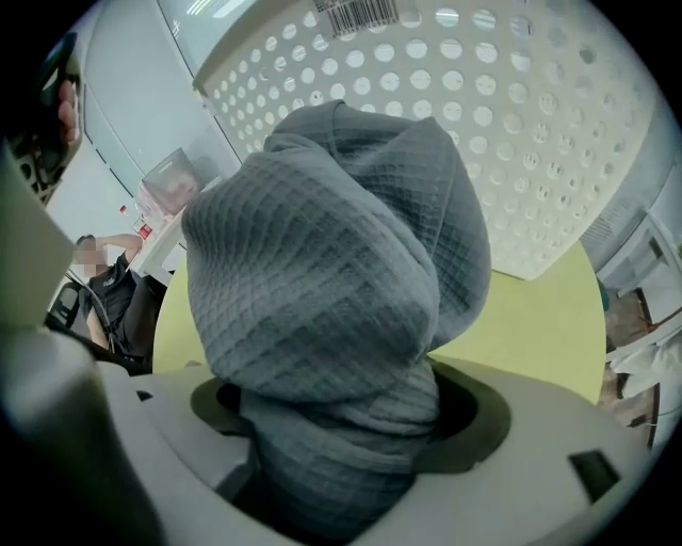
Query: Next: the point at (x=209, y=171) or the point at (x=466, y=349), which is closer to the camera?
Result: point at (x=466, y=349)
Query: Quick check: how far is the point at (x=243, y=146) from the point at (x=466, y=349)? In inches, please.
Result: 42.3
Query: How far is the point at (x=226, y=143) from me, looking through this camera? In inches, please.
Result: 19.2
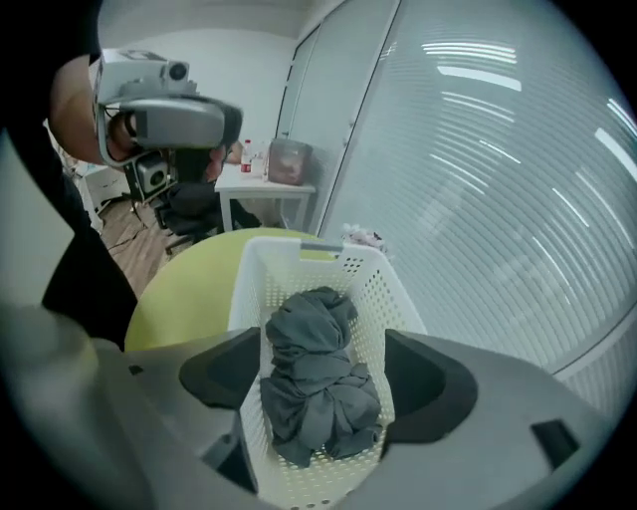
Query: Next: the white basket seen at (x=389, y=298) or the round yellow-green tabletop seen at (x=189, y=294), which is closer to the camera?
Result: white basket
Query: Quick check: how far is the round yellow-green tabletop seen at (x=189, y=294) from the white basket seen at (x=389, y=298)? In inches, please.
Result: 18.1
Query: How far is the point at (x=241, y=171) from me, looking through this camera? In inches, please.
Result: 33.4
